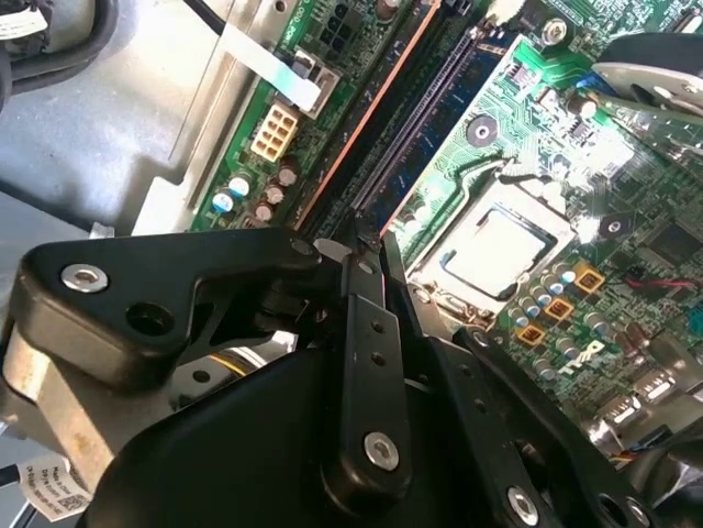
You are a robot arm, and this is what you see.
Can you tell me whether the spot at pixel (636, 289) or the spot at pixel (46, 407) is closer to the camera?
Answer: the spot at pixel (46, 407)
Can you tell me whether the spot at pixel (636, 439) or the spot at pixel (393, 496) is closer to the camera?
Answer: the spot at pixel (393, 496)
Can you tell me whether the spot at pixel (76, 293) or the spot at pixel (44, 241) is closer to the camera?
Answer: the spot at pixel (76, 293)
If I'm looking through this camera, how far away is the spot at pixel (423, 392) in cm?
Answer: 9.0 cm
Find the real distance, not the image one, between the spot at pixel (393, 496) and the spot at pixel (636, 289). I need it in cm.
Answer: 19.6 cm
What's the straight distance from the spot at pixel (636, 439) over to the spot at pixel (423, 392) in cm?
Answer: 19.4 cm
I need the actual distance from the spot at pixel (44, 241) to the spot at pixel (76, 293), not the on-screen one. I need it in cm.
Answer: 14.2 cm
